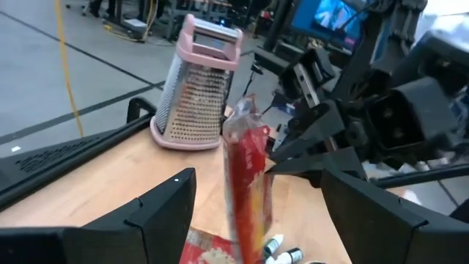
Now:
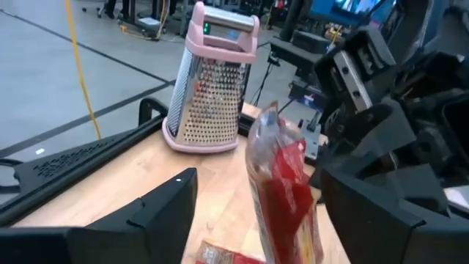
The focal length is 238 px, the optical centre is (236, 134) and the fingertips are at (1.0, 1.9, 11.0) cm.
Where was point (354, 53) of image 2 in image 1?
[308, 66]
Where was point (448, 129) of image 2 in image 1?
[369, 122]
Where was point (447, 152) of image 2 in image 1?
[366, 138]
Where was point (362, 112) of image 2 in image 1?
[311, 109]
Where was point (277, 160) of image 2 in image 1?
[245, 136]
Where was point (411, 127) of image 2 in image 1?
[342, 119]
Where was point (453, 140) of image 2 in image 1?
[372, 130]
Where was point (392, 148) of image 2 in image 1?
[329, 134]
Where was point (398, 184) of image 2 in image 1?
[332, 160]
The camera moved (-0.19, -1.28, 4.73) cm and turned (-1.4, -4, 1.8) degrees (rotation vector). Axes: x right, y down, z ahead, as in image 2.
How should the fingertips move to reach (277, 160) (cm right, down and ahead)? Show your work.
Same point in image 1: (245, 136)
Lens distortion: small
Corrected for the turn = (245, 136) rotated by (1.4, 4, -1.8) degrees = (262, 130)
Parallax in y = 130 − 160 = -30 px
Pixels from centre = 130 − 134 = -4 px
Depth = (focal length × move down − pixels from centre × move ahead) / parallax = (238 × (-1.28) − (-4) × 4.73) / (-30) = (-304.64 − (-18.92)) / (-30) = -285.72 / (-30) = 9.5 cm
Right of the camera = (x − centre x) × depth / focal length = (277 − 236) × 9.5 / 238 = 1.6 cm
Down from the camera = (y − centre y) × depth / focal length = (160 − 134) × 9.5 / 238 = 1.0 cm
From the fingertips = (right, down, depth) − fingertips = (1.6, 1.0, 9.5) − (1.0, 1.9, 11.0) = (0.6, -0.9, -1.5) cm
Between the fingers? maybe
